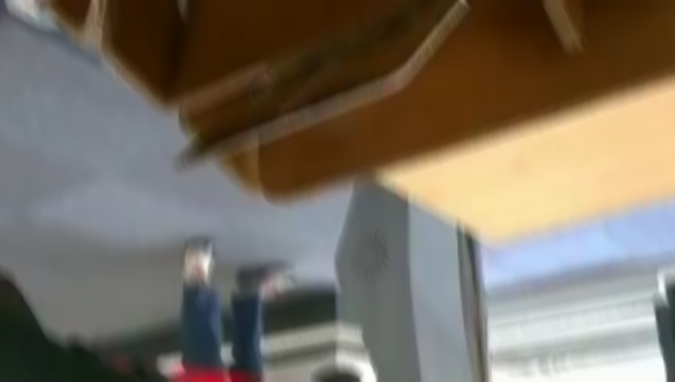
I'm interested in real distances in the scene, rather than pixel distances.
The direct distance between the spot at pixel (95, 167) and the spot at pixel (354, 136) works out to 217 cm.
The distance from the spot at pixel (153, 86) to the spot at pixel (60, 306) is 368 cm.
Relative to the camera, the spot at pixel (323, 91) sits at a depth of 13 cm.
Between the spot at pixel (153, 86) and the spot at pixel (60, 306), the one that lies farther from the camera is the spot at pixel (60, 306).
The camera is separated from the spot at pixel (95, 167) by 222 cm.
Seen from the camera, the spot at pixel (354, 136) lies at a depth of 18 cm.
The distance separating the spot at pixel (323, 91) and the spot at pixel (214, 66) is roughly 6 cm.
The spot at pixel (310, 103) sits 12 cm from the camera.
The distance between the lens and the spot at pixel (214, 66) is 18 cm.
